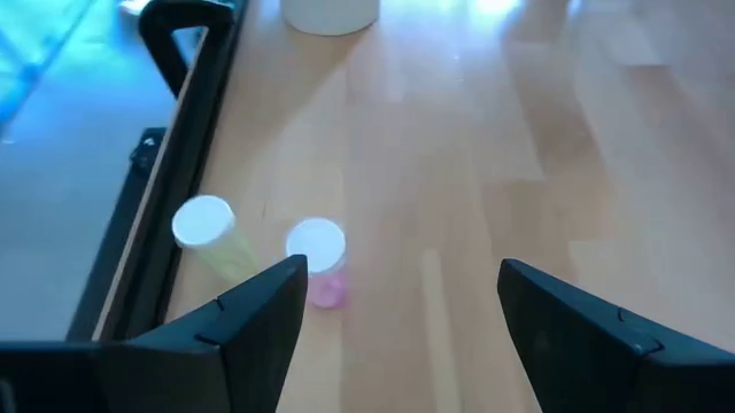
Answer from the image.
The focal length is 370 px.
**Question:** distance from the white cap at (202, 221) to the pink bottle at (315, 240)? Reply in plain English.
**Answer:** The segment joining the white cap at (202, 221) and the pink bottle at (315, 240) has a length of 0.054 m.

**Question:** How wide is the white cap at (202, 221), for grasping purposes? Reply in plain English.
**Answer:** The breadth of the white cap at (202, 221) is about 0.027 m.

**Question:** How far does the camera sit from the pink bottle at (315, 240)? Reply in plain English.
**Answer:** From the lens, the pink bottle at (315, 240) is about 0.166 m away.

